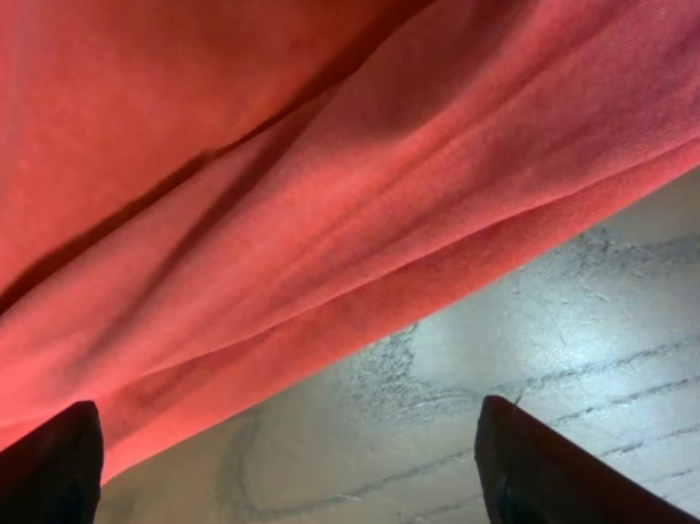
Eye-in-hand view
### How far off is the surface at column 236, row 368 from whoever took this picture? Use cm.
Approximately 18.6 cm

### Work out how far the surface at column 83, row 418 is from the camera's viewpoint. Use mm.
Approximately 82 mm

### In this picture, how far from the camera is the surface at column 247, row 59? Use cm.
Approximately 14.3 cm

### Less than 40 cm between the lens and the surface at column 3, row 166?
Yes

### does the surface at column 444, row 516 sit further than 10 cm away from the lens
Yes

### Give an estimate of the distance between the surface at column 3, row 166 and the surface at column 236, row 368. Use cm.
Approximately 10.8 cm

